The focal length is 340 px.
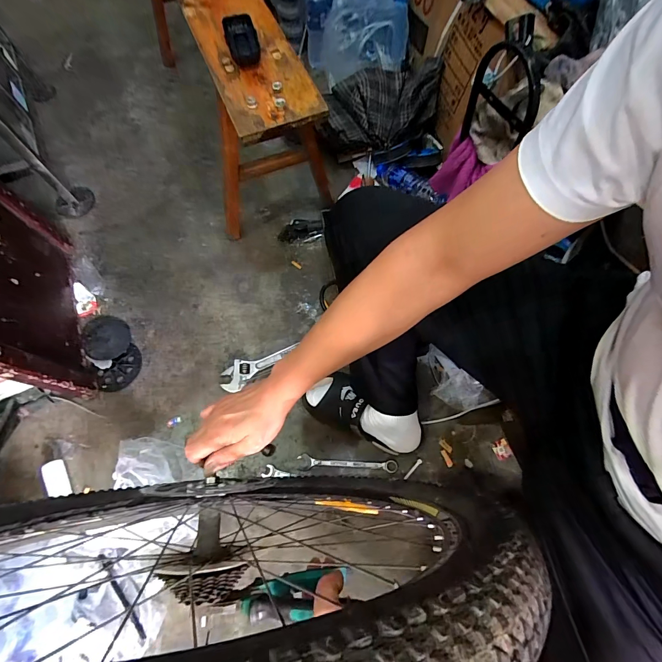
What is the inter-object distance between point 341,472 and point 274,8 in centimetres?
134.6

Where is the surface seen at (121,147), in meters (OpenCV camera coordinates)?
(-0.644, -0.566, 1.050)

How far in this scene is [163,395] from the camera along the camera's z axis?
0.780 m

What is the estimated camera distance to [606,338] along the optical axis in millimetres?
357

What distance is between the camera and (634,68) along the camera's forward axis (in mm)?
185

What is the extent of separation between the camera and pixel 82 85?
1055 millimetres

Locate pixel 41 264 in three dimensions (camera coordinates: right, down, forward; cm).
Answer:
(-65.1, -15.0, 76.6)

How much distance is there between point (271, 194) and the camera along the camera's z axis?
96.5 cm

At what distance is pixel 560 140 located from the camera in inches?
8.84

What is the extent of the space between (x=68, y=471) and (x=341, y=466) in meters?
0.576

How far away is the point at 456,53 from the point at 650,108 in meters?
0.871

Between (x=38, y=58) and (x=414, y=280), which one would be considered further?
(x=38, y=58)

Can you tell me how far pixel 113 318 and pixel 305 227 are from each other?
0.537m

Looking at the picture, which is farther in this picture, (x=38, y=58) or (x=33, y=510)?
(x=38, y=58)

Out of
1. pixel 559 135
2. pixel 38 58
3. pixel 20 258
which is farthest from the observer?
pixel 38 58

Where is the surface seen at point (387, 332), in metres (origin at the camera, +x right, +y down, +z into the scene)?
(0.063, 0.002, 0.379)

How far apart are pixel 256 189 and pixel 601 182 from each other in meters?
0.892

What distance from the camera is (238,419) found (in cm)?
40.2

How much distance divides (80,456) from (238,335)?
417mm

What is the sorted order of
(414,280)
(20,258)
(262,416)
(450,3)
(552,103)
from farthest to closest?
1. (450,3)
2. (20,258)
3. (552,103)
4. (262,416)
5. (414,280)

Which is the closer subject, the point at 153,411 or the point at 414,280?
the point at 414,280

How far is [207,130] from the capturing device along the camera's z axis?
102.8 cm

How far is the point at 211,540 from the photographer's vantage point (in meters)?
0.388
